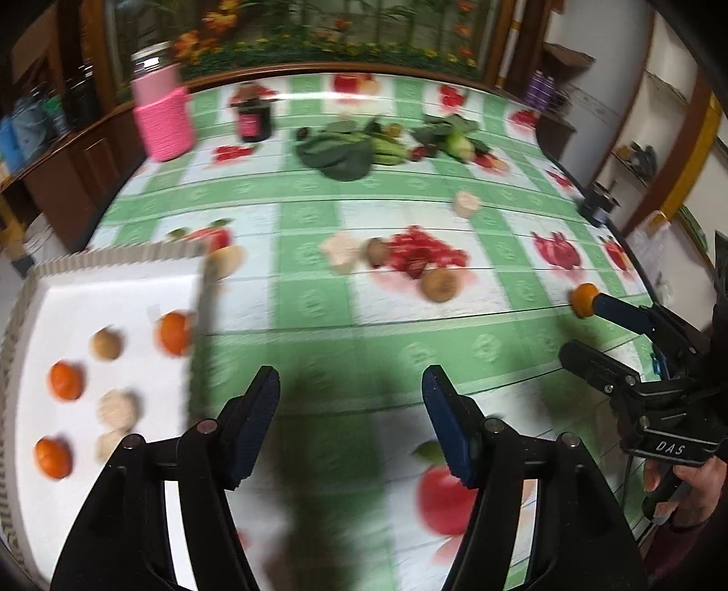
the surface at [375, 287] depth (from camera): 21.7 centimetres
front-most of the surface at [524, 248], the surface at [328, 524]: the surface at [328, 524]
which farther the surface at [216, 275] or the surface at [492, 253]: the surface at [492, 253]
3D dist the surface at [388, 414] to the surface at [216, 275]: 16.7 centimetres
